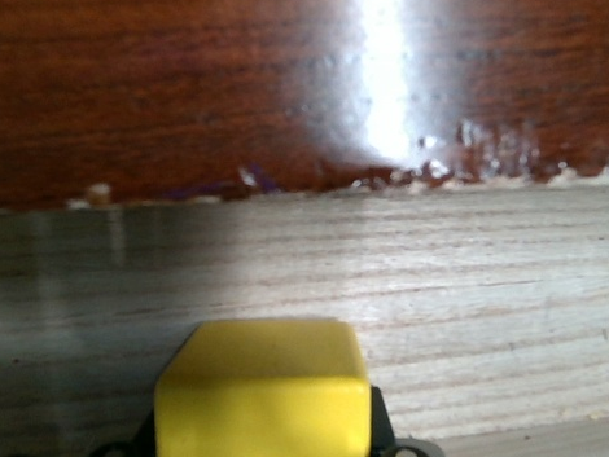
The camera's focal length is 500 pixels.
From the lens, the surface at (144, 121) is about 2.8 inches away.
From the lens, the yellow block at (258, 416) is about 4.7 inches away.
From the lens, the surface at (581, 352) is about 7.2 inches away.
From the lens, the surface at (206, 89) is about 2.8 inches away.
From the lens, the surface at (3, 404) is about 6.2 inches away.
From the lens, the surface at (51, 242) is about 6.0 inches away.
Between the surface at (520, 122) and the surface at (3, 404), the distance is 6.6 inches.
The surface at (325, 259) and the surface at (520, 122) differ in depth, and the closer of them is the surface at (520, 122).
